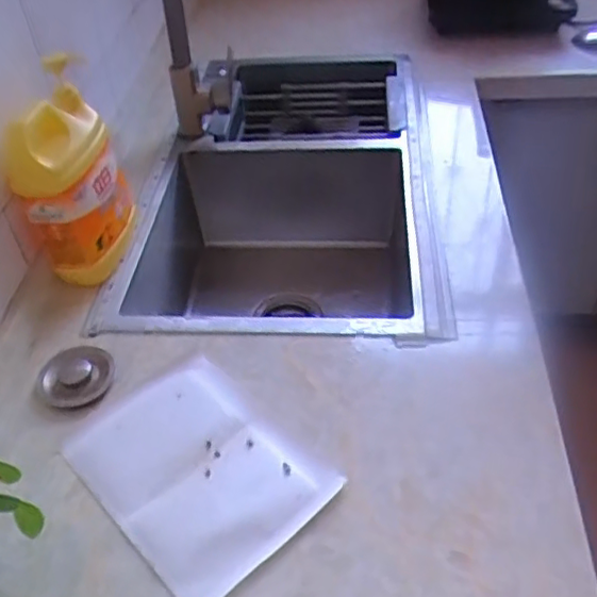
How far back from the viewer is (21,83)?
772mm

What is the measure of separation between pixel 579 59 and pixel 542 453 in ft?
2.479

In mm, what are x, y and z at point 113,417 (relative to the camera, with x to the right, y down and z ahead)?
(-197, 127, 696)

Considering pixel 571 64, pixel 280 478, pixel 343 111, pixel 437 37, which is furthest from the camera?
pixel 437 37

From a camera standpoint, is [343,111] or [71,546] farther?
[343,111]

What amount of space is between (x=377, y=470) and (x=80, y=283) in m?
0.447

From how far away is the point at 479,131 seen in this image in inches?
53.14

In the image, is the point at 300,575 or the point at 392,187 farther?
the point at 392,187

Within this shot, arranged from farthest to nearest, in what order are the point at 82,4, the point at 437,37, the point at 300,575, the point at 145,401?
1. the point at 437,37
2. the point at 82,4
3. the point at 145,401
4. the point at 300,575

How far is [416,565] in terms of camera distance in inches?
22.70

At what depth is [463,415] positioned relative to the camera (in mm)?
684

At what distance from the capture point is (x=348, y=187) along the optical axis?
1.228 metres

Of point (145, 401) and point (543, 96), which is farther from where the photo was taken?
point (543, 96)

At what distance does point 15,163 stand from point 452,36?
134.6 centimetres

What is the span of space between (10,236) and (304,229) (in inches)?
26.17

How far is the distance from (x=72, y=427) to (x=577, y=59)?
3.249 feet

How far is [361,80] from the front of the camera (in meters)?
1.255

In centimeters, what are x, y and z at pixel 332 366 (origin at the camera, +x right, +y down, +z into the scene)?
(3.8, 7.7, 73.7)

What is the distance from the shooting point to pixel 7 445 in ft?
2.169

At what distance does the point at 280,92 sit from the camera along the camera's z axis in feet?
4.360

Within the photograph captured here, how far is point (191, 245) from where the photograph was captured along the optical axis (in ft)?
3.758

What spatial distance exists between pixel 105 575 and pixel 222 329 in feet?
1.011

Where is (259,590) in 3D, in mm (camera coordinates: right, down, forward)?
(-34, 248, 556)
